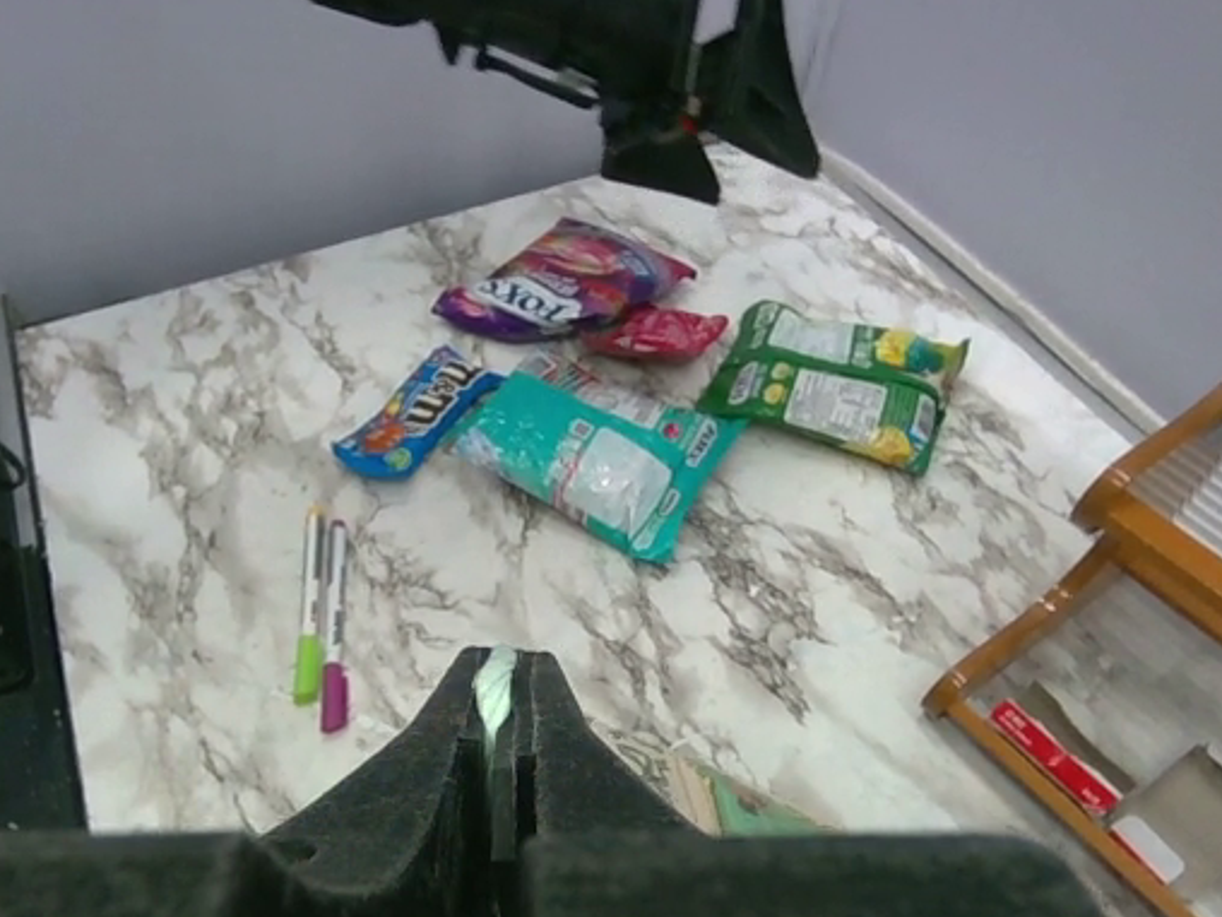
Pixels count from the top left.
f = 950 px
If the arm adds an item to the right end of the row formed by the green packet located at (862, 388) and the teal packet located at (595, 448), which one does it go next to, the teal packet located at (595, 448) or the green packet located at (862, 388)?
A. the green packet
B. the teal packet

A

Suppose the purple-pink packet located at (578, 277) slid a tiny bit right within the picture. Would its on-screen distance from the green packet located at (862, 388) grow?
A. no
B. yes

A

